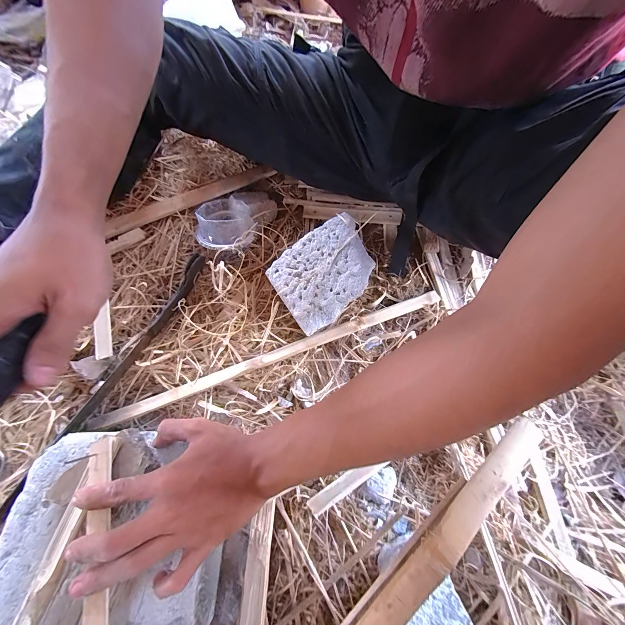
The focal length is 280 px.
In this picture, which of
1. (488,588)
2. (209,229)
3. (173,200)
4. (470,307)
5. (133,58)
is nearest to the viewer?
(470,307)

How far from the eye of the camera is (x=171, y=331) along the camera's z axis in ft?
1.430

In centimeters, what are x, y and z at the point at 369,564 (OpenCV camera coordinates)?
(6.4, 28.2, 31.4)

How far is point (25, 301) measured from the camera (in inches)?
7.46

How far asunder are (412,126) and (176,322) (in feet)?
1.397

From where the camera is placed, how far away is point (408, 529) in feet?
1.066

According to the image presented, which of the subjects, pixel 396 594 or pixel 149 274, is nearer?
pixel 396 594

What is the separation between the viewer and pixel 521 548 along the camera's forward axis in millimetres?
293

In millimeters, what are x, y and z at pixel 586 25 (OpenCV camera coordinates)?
(160, -167, 163)

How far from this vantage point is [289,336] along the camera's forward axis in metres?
0.447

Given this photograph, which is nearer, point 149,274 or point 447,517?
point 447,517

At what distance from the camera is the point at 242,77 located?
0.406m

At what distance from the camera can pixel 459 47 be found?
19.9 cm

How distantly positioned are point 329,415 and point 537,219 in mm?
188

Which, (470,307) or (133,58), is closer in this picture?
(470,307)

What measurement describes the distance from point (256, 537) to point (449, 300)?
1.324 ft

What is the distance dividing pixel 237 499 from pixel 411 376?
20.3 cm

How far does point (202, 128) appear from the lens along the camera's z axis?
17.49 inches

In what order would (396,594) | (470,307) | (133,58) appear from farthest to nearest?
(133,58)
(396,594)
(470,307)

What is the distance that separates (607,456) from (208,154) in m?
0.759

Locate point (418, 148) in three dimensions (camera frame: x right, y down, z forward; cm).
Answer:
(13.0, -20.1, 34.4)

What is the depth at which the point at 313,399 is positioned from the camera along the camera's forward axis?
39.8 centimetres

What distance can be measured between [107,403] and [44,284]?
0.875 ft
